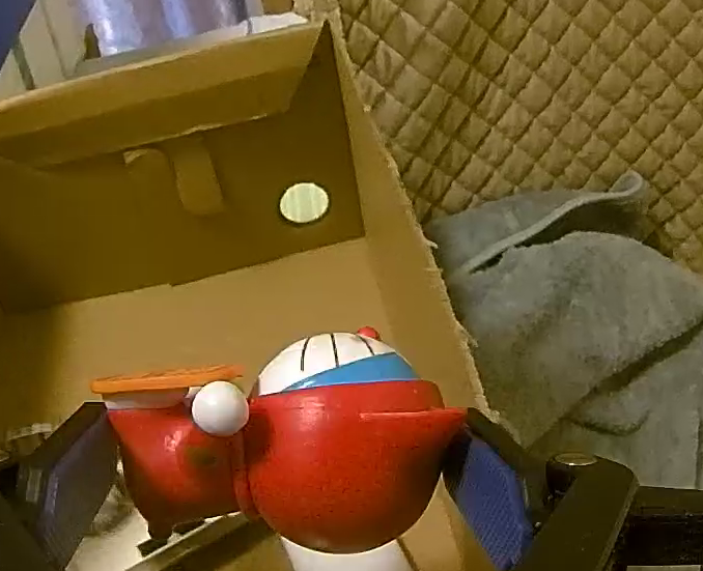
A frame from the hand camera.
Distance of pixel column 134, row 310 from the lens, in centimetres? Its depth is about 40.1 centimetres.
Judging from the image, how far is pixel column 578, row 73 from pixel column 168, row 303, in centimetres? My estimate is 43.4 centimetres.
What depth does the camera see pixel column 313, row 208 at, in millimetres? It's roughly 404 millimetres from the lens.
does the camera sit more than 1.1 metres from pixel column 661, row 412 no
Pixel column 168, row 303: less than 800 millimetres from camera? yes
